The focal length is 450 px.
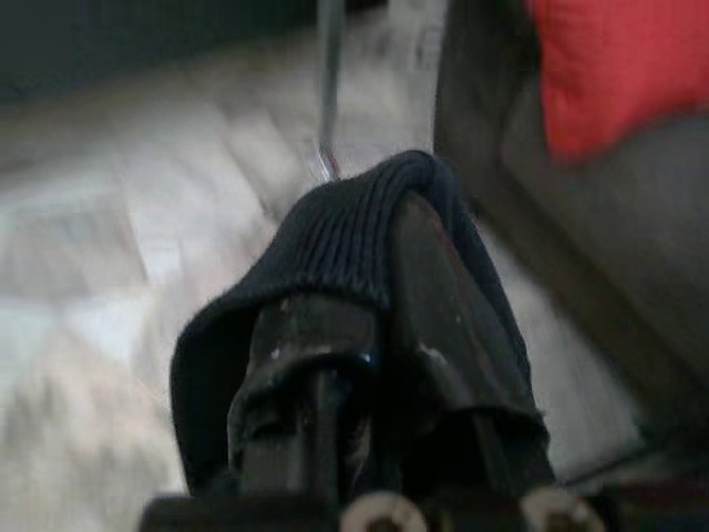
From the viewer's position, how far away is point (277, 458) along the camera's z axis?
69mm

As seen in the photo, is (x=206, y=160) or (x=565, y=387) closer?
(x=565, y=387)

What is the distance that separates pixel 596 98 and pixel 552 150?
0.10 m

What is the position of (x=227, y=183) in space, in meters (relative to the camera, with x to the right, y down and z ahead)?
(-0.271, -0.163, 0.971)

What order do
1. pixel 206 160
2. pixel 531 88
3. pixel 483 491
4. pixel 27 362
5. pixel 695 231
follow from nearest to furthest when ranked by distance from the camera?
pixel 483 491
pixel 695 231
pixel 531 88
pixel 27 362
pixel 206 160

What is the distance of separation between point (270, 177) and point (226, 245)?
189 millimetres

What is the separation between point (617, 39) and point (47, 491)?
3.038 ft

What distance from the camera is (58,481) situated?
2.170 ft

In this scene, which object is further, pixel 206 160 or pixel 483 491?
pixel 206 160

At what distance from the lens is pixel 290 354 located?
7.5 centimetres

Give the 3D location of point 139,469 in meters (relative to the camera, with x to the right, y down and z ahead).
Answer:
(-0.320, 0.315, 0.670)

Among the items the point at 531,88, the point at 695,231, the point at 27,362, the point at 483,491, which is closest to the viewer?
the point at 483,491

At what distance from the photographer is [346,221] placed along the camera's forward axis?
0.07 m

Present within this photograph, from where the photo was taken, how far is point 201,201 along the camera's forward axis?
94.5 cm

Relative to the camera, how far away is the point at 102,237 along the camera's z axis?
0.90m

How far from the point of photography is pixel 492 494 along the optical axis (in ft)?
0.20

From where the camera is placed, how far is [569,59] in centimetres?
49.9

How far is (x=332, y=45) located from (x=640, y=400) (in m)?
0.77

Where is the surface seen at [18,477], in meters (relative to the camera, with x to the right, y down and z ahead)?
(-0.494, 0.323, 0.665)

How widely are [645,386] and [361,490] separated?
0.85 metres

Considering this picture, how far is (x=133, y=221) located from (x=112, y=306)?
0.19 metres

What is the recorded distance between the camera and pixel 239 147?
103.1 centimetres

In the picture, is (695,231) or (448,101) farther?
(448,101)
